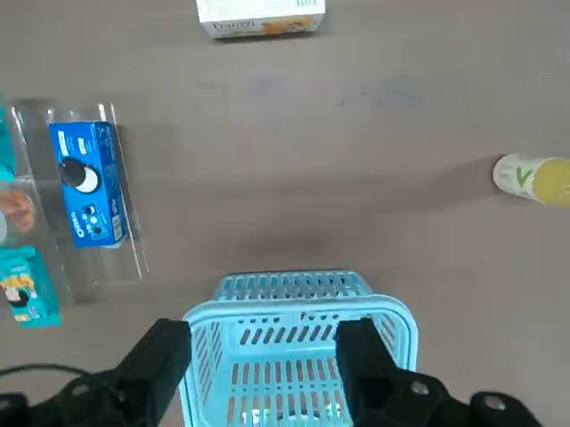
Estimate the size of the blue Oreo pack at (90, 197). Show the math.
True size ≈ 17.4 cm
Edges: (81, 122), (96, 245)
Apparent size = √((96 − 81)² + (245 − 122)²) = 124 px
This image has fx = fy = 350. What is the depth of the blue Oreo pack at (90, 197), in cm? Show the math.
Distance from the camera = focal length × true size / apparent size = 350 × 17.4 / 124 = 49.1 cm
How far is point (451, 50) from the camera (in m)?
0.53
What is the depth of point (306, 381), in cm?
59.4
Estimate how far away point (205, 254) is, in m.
0.60
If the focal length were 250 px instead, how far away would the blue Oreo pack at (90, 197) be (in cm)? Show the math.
Distance from the camera = focal length × true size / apparent size = 250 × 17.4 / 124 = 35.1 cm
